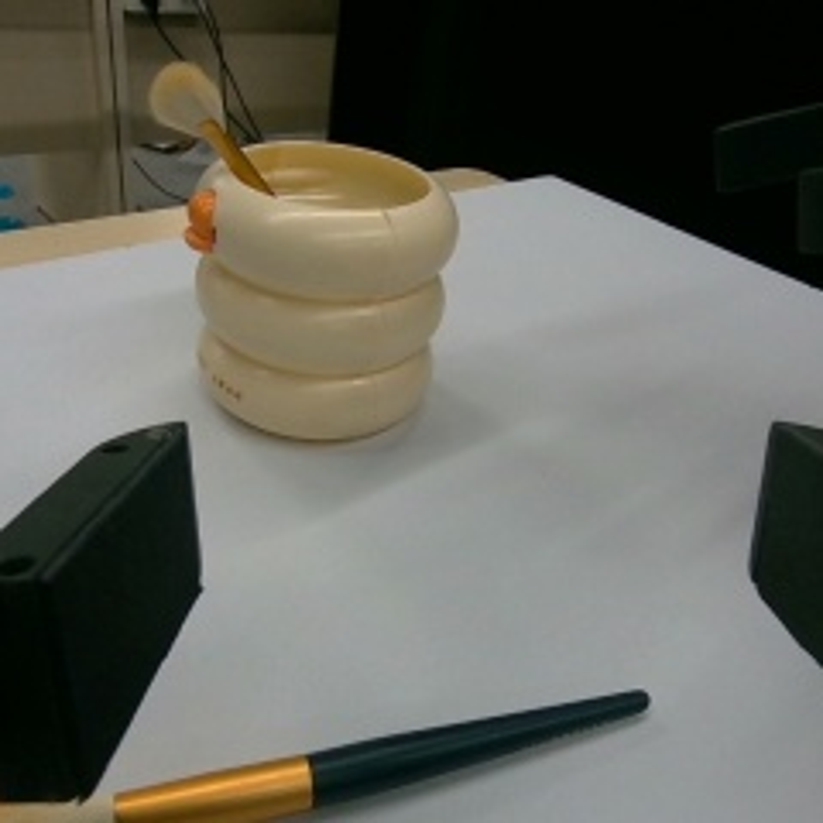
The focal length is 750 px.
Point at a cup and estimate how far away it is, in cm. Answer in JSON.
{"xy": [324, 252], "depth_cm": 25.4}
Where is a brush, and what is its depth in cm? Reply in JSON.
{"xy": [190, 111], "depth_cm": 26.0}
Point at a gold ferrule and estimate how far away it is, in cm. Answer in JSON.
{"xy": [265, 790], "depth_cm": 17.8}
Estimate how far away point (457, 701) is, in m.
0.219
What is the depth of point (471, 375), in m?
0.374
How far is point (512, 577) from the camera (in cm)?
26.3
